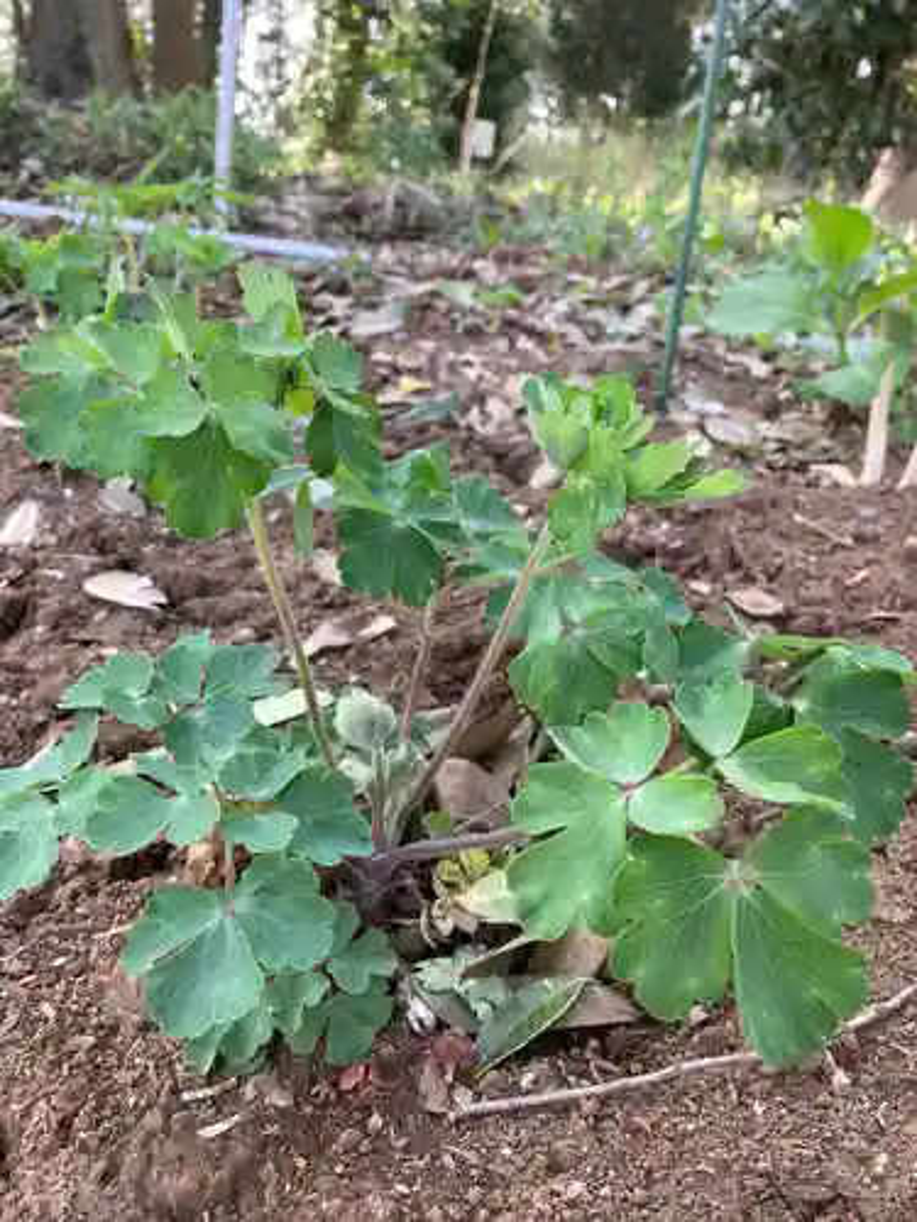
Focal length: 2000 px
Input: How much farther from the camera is the dry fallen leaf at 343,634 than the plant stem at 480,675?
Output: 214 millimetres.
Input: How far from the camera would you say the dead brown leaf at 570,954 is?
Output: 714 millimetres.
Input: Is the distance from the camera to the point at 162,983 greater than the distance to the point at 610,1022?
Output: No.
Input: Checking: how far is the point at 578,866 from my camera right now?
Output: 587 millimetres.
Input: Along the viewing direction, how far away is the point at 588,468?
Output: 614 millimetres.
